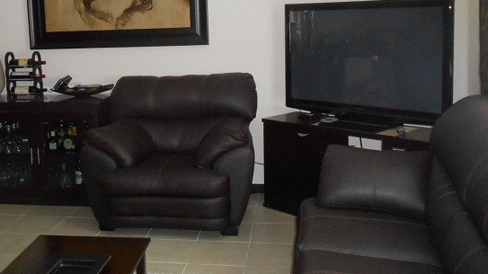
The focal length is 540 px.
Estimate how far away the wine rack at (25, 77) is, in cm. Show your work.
Opposite edges: (35, 51), (35, 97)
Real span ≈ 36.8 cm
Apparent span = 97 − 51 = 46 px
Depth = focal length × real span ÷ apparent span = 540 × 36.8 ÷ 46 = 432.0 cm
